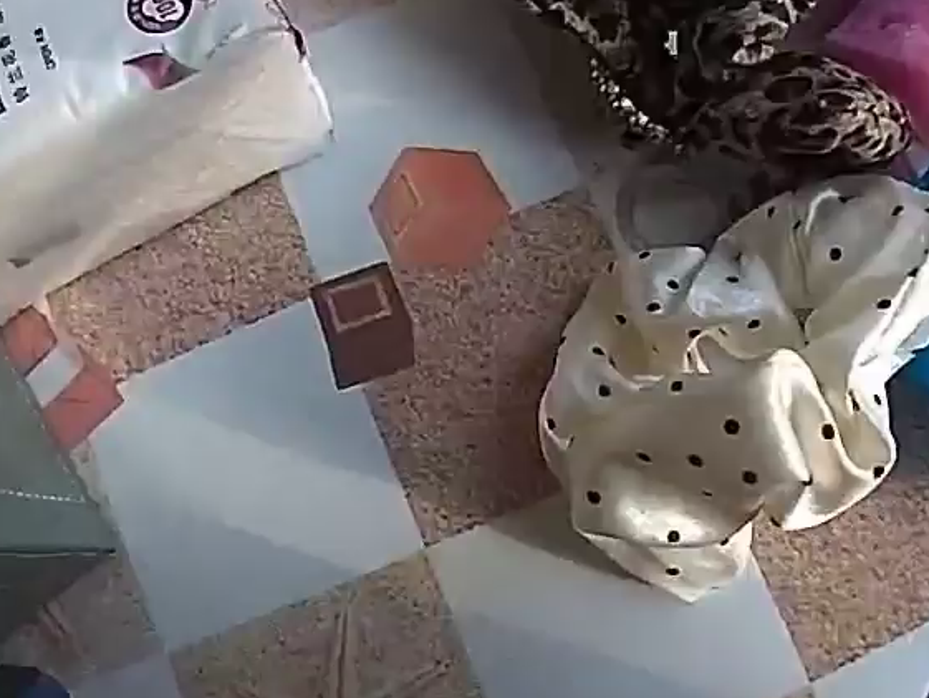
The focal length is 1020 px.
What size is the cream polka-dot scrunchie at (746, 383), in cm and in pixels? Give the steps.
Actual size ≈ 10.1 cm
Opposite edges: (669, 595), (815, 178)
Size in the image = sqrt((815 - 669)^2 + (595 - 178)^2) = 442 px
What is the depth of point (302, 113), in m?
0.23
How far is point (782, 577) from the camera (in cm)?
22.6
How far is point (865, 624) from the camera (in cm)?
22.3
